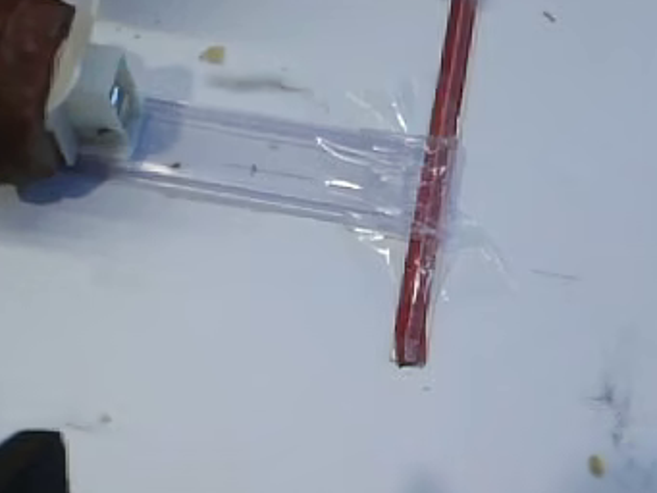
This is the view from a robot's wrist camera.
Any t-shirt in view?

no

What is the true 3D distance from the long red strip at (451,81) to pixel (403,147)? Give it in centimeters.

3.5

